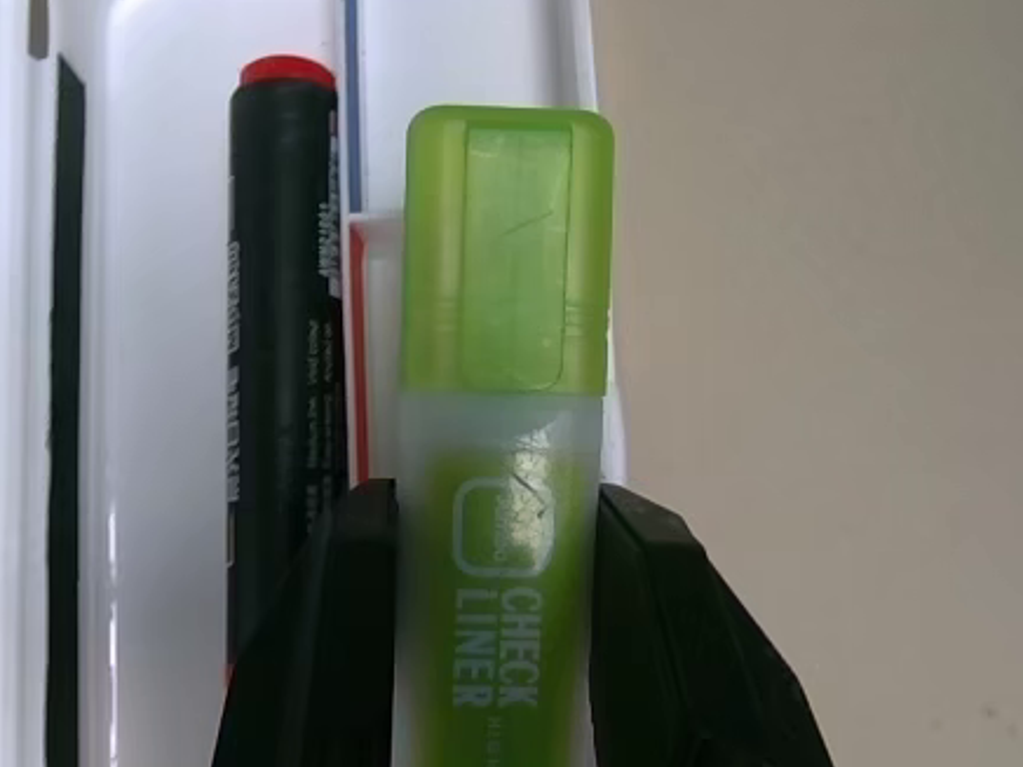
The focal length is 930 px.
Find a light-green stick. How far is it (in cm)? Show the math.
Position in the image: (505, 418)
Edge pixels: (397, 488), (596, 495)
Apparent size = sqrt((596 - 397)^2 + (495 - 488)^2) = 199 px
Actual size: about 2.3 cm
Distance from the camera = focal length * actual size / apparent size = 930 * 2.3 / 199 = 10.7 cm
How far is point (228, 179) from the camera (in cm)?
14.7
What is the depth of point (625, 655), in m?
0.096
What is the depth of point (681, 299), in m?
0.147
